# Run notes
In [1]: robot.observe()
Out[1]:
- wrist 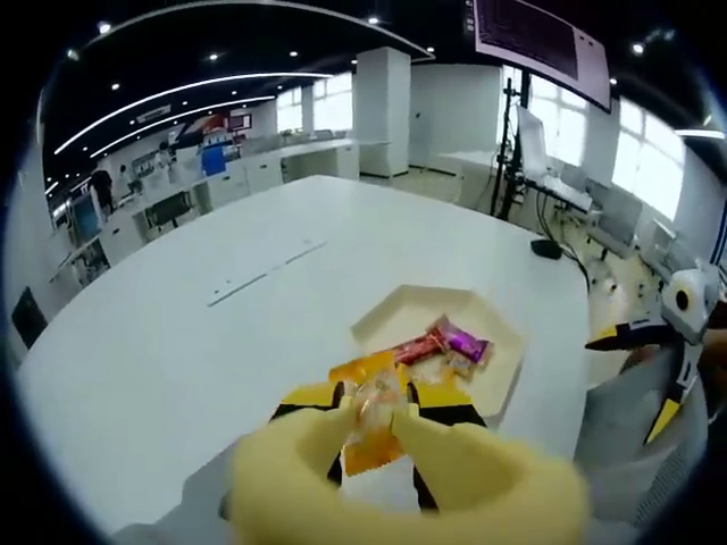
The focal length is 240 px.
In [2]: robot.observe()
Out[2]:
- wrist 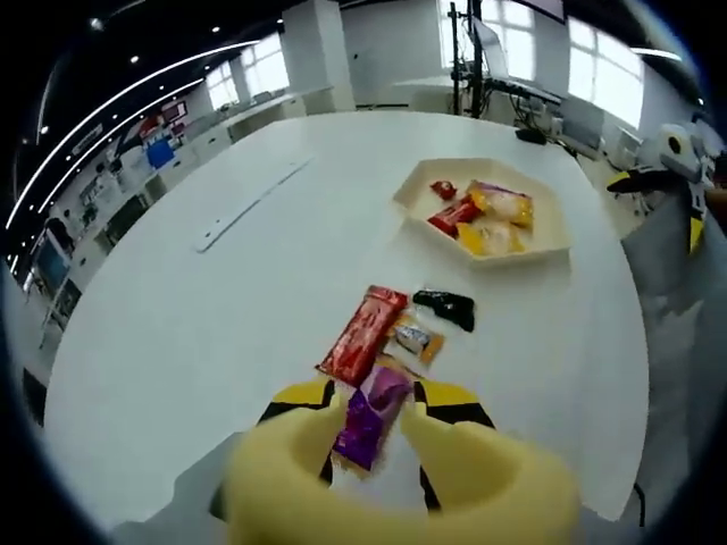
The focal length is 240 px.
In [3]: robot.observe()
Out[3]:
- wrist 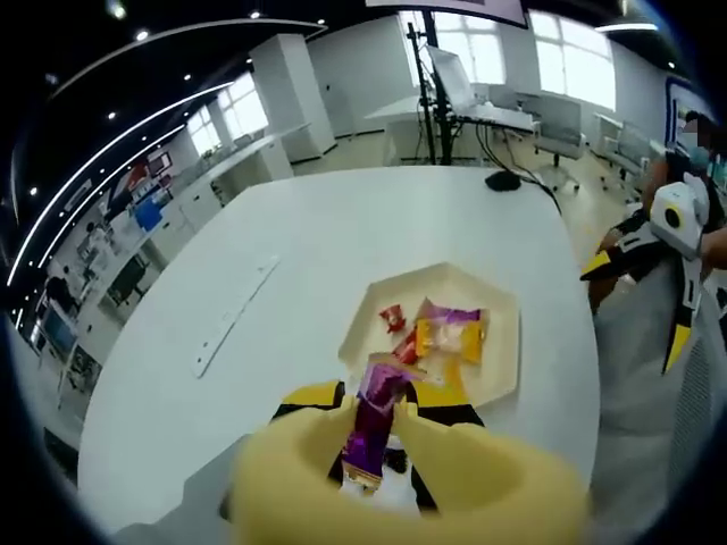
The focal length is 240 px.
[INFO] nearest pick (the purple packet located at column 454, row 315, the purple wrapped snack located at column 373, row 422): purple wrapped snack
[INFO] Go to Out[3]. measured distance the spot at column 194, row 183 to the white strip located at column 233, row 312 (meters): 3.13
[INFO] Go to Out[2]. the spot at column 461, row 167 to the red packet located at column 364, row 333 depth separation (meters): 0.13
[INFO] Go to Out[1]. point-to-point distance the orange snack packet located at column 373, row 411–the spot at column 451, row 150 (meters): 4.90
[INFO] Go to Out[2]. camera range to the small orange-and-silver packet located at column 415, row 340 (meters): 0.16
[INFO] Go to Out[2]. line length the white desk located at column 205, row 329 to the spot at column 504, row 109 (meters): 2.67
